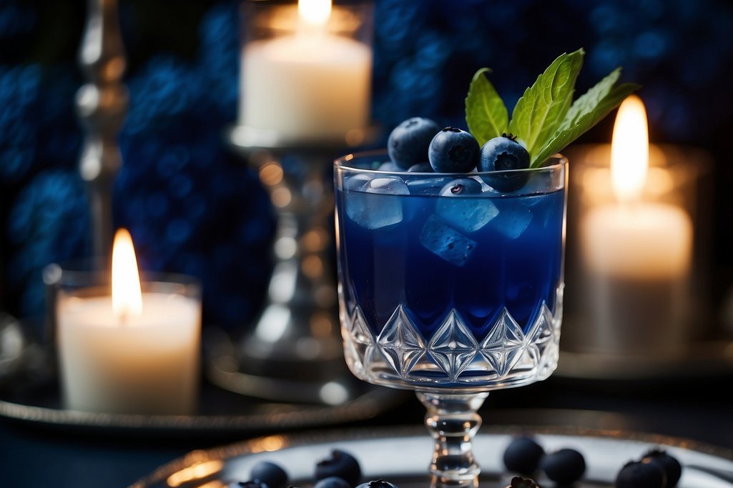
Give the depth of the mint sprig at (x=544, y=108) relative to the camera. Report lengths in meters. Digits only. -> 0.627
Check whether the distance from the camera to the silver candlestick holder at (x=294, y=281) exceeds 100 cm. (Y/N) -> N.
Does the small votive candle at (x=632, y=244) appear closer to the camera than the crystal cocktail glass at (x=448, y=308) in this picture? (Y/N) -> N.
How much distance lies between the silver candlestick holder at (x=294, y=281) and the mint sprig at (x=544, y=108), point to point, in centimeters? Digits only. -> 25.0
